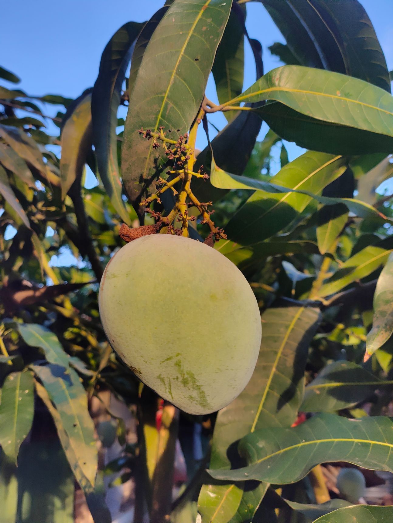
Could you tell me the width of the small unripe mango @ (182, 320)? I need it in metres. 0.075 m
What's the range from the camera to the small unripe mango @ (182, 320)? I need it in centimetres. 18.2 cm
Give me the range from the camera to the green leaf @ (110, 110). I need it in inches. 10.8 in
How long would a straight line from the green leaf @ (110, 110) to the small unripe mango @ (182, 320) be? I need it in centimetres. 17.7 cm
